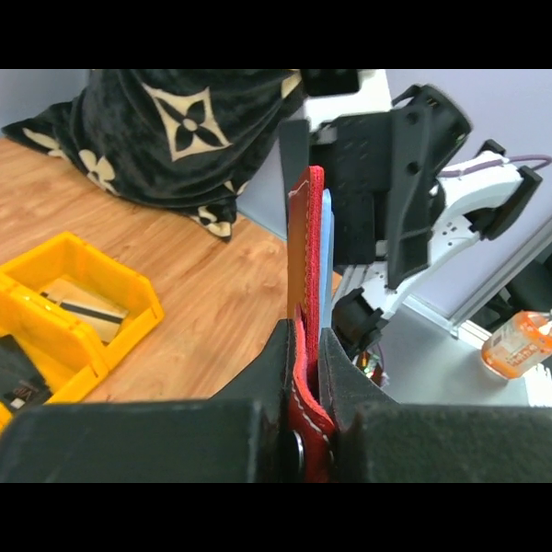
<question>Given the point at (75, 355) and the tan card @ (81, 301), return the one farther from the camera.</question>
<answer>tan card @ (81, 301)</answer>
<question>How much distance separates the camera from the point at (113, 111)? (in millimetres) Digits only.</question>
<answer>712</answer>
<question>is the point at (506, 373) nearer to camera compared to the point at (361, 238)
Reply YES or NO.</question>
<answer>NO</answer>
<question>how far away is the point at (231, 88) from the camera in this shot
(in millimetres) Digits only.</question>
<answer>646</answer>
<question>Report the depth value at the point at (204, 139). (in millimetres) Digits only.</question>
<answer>700</answer>
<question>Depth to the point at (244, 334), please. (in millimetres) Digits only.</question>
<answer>686</answer>
